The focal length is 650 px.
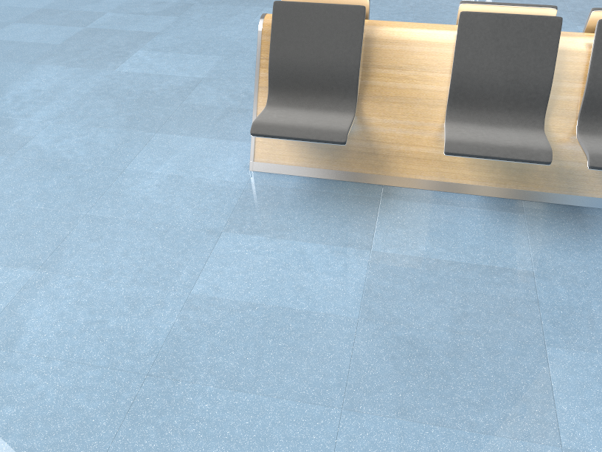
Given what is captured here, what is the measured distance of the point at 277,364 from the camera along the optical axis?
250 cm

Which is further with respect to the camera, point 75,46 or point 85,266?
point 75,46

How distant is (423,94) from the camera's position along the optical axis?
3510 millimetres

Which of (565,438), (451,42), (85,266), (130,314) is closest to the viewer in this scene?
(565,438)

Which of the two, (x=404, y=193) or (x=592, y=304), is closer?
(x=592, y=304)

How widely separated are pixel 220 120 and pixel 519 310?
2374mm

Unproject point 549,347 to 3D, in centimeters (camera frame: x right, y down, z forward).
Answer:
(98, 48, 262)

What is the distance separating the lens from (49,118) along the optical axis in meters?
4.33

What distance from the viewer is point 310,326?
2.69m

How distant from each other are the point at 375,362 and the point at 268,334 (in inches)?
17.3

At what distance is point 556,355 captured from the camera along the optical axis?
2.58 metres

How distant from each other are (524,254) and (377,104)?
1106mm

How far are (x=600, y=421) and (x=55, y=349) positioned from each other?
203cm

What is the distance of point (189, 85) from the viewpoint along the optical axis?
15.9ft

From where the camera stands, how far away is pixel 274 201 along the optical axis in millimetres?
3487

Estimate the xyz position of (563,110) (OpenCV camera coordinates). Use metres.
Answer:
(1.34, -0.59, 3.41)

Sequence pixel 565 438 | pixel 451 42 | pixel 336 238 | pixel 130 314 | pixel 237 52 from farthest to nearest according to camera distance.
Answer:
pixel 237 52 > pixel 451 42 > pixel 336 238 > pixel 130 314 > pixel 565 438

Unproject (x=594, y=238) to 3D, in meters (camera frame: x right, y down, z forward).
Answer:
(1.43, 0.06, 3.26)

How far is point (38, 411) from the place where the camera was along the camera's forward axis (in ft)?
7.49

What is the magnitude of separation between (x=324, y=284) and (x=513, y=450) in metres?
1.05

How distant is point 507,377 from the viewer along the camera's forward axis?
248 cm

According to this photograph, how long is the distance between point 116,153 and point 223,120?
78 centimetres
